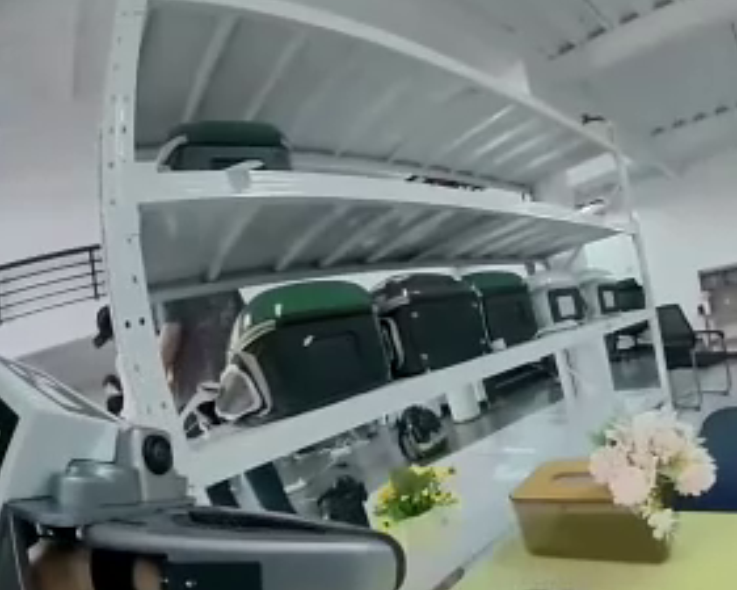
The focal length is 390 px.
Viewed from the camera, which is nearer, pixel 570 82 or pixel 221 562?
pixel 221 562

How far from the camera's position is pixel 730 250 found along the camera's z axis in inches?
138.08

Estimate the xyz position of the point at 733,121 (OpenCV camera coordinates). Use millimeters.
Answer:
(3445, -2136, 2964)

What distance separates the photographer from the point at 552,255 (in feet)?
6.77

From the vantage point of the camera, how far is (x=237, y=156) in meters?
0.93

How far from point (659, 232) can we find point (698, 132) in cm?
139.3

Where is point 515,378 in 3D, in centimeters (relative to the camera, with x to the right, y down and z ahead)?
(179.6, 102.1, 469.0)

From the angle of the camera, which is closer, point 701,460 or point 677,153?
point 701,460

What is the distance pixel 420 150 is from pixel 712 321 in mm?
4361

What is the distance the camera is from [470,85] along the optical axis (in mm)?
1192

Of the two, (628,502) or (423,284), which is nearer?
(628,502)

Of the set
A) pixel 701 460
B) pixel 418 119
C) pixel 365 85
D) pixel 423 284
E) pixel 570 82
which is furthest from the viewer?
pixel 570 82

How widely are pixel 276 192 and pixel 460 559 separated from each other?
0.77 m

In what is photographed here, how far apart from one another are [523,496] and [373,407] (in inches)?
14.04

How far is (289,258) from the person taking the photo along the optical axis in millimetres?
1273

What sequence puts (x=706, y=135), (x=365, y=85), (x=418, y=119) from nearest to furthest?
(x=365, y=85)
(x=418, y=119)
(x=706, y=135)

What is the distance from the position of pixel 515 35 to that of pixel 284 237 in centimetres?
220.6

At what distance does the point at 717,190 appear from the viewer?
368.3 cm

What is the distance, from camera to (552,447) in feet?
3.83

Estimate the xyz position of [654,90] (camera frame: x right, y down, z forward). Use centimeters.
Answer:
(217.4, -192.7, 274.7)

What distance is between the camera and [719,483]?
1.507ft

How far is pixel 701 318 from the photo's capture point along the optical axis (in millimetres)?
3704

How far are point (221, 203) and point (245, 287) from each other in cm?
58.0
